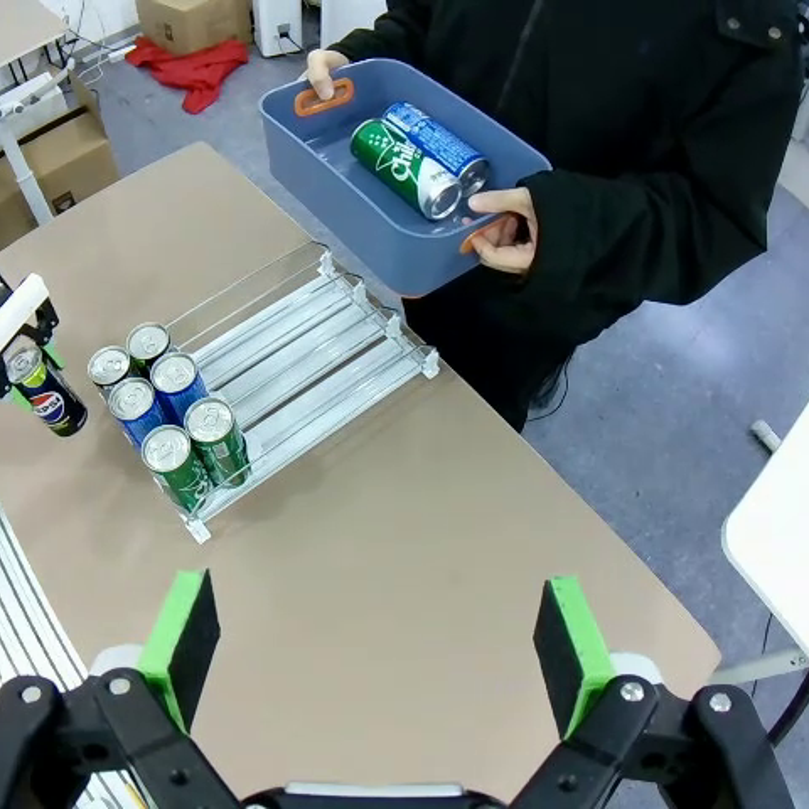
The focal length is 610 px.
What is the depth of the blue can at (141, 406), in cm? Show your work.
Physical size ≈ 4.7 cm
Edge pixels: (119, 422), (156, 397)
Apparent size = √((156 − 119)² + (422 − 397)²) = 45 px
Distance = focal length × physical size ÷ apparent size = 610 × 4.7 ÷ 45 = 63.7 cm
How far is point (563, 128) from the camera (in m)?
0.56
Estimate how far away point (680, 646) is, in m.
0.63
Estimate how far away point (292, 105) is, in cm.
61.5
